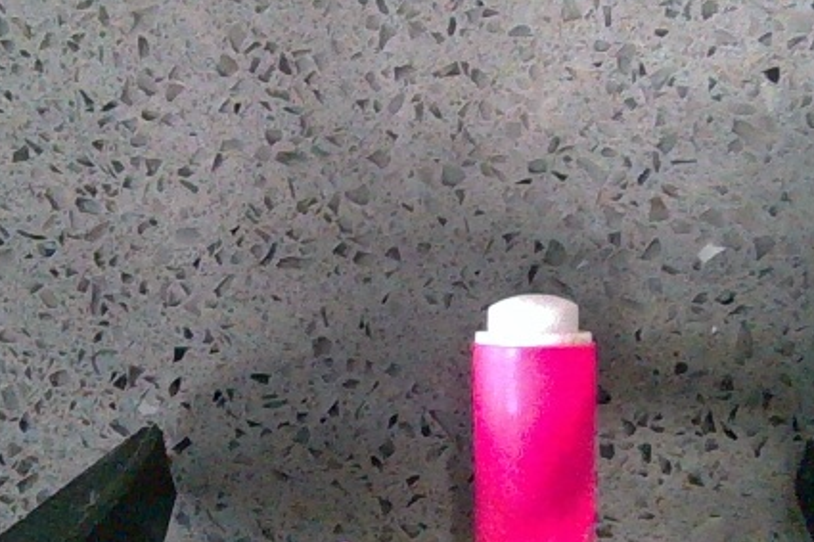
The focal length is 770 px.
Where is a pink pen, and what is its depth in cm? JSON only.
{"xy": [535, 361], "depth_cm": 8.9}
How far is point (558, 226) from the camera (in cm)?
10.2
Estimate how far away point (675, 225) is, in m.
0.101
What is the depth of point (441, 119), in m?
0.103
